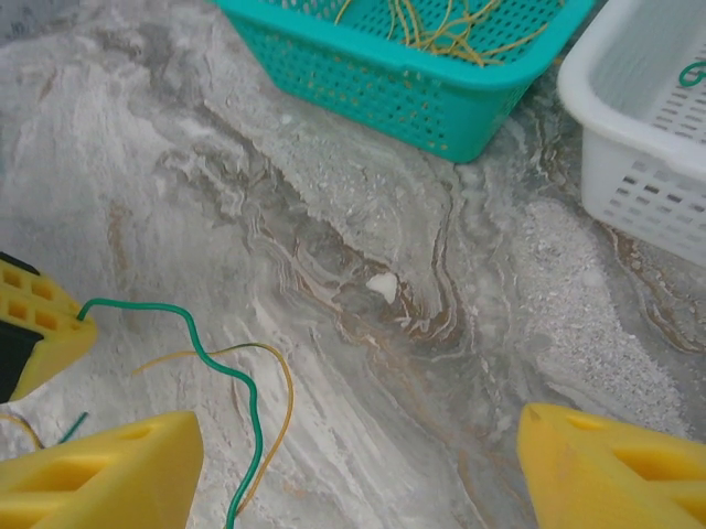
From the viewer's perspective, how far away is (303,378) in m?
0.251

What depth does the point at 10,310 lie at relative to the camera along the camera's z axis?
175mm

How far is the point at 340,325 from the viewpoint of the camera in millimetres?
264

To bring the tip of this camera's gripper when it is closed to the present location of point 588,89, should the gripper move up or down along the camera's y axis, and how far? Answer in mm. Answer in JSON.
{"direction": "up", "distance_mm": 116}

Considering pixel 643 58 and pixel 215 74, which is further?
pixel 215 74

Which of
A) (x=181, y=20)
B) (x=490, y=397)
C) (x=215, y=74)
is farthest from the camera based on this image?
(x=181, y=20)

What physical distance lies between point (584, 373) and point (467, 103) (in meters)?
0.162

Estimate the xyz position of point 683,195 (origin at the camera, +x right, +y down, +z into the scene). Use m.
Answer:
(0.155, -0.033, 0.201)

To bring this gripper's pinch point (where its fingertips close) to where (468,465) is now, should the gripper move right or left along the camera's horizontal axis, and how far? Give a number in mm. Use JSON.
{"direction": "right", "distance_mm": 57}

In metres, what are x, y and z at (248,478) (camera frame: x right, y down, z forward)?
(-0.056, 0.113, 0.226)

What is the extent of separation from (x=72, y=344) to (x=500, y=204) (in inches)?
10.24

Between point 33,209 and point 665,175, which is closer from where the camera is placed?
point 665,175

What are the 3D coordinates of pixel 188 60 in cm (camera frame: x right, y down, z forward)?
(-16.4, -20.2, 42.1)

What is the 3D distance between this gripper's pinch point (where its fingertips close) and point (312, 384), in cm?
16.1

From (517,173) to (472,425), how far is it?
17.8 cm

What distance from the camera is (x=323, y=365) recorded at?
253 mm

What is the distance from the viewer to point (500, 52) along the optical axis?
36.2 centimetres

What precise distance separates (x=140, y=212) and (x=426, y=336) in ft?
0.771

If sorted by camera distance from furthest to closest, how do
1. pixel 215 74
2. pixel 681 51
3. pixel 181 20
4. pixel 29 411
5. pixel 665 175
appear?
pixel 181 20 > pixel 215 74 > pixel 681 51 > pixel 29 411 > pixel 665 175

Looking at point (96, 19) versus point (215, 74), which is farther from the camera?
point (96, 19)

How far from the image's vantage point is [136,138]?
37.3 centimetres

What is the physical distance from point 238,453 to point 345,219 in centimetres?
16.2

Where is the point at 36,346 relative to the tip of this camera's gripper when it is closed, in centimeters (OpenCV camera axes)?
(-12.8, -0.3, 7.8)

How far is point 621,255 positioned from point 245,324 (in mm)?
239

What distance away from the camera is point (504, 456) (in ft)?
0.716

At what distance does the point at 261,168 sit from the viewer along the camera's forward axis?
1.108 ft

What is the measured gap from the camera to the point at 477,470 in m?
0.217
